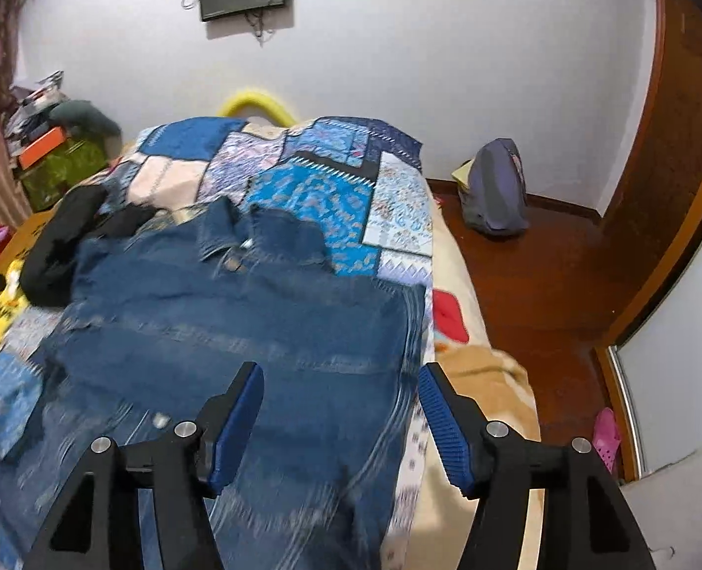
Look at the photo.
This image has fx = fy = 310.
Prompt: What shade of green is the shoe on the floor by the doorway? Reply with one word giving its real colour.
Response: Pink

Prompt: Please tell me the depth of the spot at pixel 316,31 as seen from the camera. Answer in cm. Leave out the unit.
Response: 97.3

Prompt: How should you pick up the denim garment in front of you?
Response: Pinch a fold of the fabric firmly and lift slowly so that it doesn't drag other things along.

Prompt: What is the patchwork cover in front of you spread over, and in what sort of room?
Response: It's spread over a bed in what looks like a bedroom.

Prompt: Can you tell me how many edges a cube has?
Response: 12 edges

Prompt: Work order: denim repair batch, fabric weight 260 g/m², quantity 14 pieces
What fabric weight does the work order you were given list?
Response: 260 g/m²

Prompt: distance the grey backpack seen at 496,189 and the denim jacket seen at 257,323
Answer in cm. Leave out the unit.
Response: 127.3

